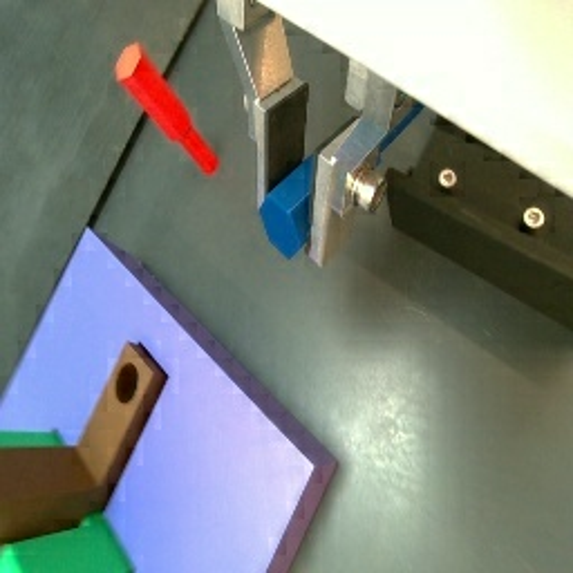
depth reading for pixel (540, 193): 20.3 cm.
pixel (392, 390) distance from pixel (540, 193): 12.2 cm.
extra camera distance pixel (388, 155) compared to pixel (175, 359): 3.4 cm.
